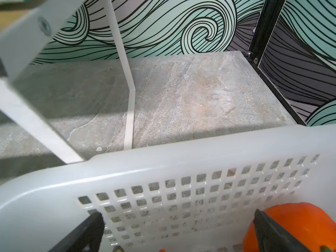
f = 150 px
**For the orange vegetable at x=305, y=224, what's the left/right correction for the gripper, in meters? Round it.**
0.08 meters to the right to line up with the orange vegetable at x=305, y=224.

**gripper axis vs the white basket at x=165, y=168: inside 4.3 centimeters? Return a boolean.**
True

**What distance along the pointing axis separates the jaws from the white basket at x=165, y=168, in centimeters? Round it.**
I'd say 1 centimeter.

